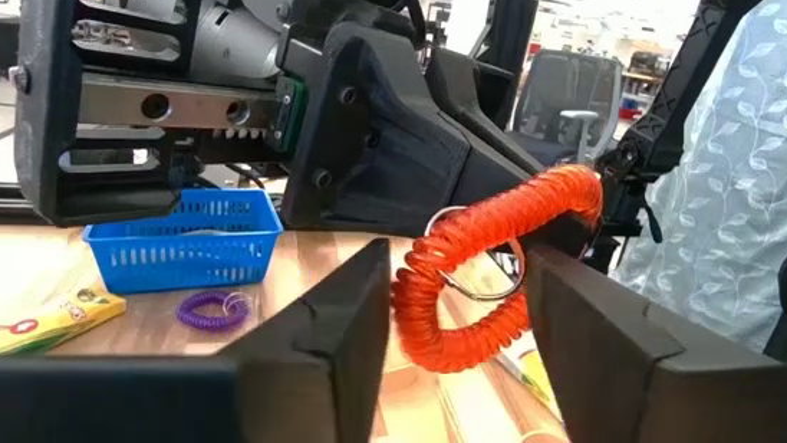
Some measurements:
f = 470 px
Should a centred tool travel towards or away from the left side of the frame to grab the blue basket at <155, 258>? Towards.
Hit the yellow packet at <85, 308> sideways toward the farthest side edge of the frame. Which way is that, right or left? Right.
